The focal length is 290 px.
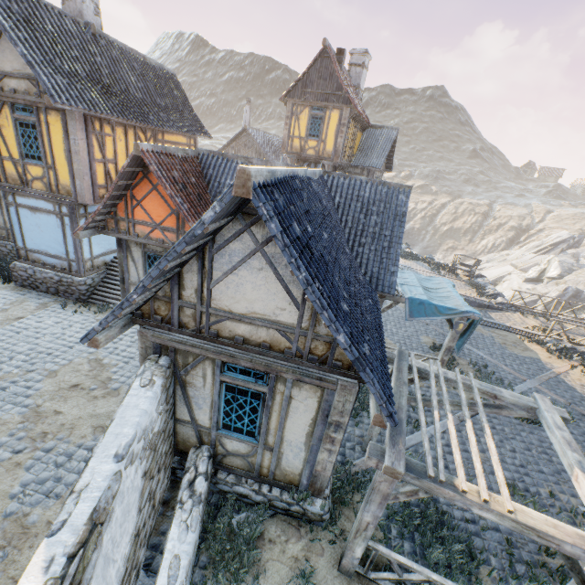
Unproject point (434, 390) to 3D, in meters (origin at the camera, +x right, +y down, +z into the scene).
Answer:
(2.72, 1.88, 5.60)

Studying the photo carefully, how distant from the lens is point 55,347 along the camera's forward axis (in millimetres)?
9398

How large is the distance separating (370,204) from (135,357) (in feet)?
30.4

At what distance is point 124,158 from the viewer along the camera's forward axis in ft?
38.8

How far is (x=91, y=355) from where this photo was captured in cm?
936

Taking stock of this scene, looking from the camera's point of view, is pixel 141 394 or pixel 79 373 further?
pixel 79 373

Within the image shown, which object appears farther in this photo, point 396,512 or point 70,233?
point 70,233

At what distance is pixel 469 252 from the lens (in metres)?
57.0

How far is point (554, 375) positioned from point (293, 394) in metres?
13.7

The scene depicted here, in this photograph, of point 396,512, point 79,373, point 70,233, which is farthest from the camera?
point 70,233

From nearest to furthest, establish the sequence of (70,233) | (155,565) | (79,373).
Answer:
(155,565), (79,373), (70,233)

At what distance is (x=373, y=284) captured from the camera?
29.4 feet

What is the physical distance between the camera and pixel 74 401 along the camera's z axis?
25.3 ft

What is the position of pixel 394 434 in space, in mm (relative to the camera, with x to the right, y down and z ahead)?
(1564, 2181, 4488)

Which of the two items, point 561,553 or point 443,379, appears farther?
point 443,379

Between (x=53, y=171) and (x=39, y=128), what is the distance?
52.6 inches

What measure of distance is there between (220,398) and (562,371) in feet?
50.7

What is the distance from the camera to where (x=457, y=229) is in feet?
205

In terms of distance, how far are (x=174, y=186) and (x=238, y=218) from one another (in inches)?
213

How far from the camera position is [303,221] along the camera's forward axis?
15.4 ft

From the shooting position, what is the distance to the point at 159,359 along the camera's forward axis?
523 cm

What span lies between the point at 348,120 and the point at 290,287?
1728cm

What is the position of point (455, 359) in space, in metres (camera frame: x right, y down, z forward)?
(6.78, 2.79, 12.15)
